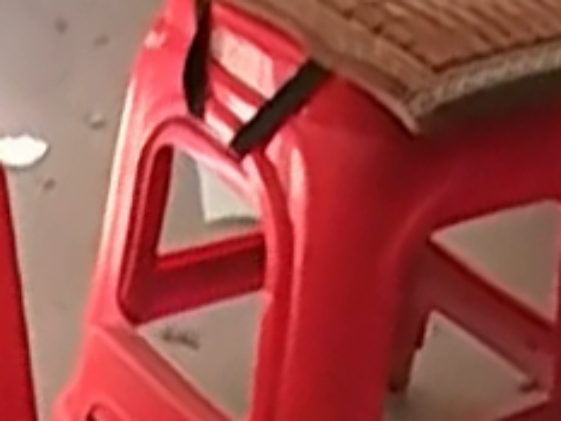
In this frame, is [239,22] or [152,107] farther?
[152,107]

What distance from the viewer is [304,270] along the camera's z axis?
126.7 centimetres

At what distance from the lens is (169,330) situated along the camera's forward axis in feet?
5.72

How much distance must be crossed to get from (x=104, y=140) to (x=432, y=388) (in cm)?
73.8

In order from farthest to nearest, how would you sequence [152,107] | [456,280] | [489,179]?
[456,280] → [152,107] → [489,179]

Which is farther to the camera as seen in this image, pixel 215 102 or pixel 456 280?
pixel 456 280

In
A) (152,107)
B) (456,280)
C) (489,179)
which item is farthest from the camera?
(456,280)

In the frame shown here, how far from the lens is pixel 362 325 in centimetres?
128.4

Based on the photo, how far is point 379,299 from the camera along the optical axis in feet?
4.12

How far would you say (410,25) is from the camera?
1.17 metres

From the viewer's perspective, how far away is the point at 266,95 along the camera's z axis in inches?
49.82

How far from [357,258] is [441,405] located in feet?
1.54

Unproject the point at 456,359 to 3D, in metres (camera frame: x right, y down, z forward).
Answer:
(0.174, 0.148, 1.669)

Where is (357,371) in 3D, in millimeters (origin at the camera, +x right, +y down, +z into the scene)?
(59, 123, 1282)

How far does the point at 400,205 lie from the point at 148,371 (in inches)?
12.36

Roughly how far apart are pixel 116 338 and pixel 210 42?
289 mm

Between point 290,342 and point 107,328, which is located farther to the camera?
point 107,328

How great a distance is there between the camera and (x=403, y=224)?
3.973 feet

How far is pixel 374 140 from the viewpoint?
3.876 ft

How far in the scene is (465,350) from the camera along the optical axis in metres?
1.66

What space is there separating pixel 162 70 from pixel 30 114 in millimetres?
967

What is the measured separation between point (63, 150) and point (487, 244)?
0.85m

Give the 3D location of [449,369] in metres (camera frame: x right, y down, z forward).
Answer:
(0.167, 0.157, 1.664)
